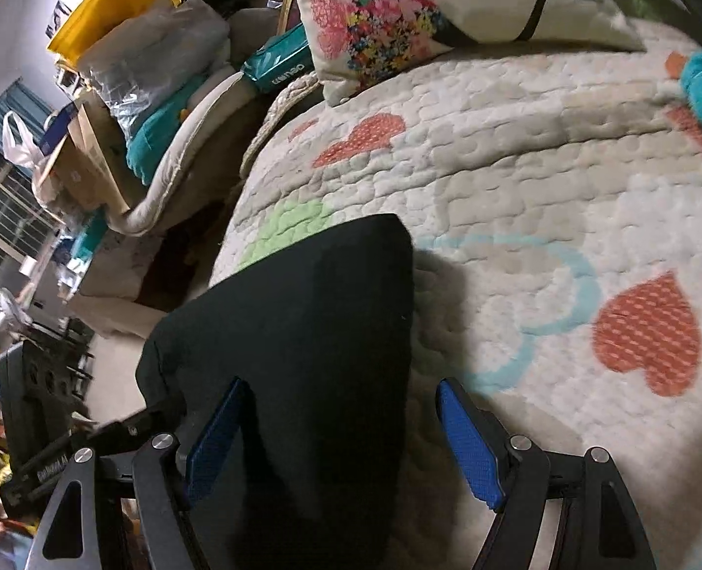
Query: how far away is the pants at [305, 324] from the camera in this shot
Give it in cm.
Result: 12.1 cm, roughly.
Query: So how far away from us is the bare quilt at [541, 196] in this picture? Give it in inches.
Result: 5.5 in from the camera.
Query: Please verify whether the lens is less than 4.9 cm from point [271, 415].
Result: nope
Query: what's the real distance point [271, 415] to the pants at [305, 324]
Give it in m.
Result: My estimate is 0.040 m.
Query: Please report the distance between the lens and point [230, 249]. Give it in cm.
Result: Approximately 29.5 cm.
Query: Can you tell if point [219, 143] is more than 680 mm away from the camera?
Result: nope
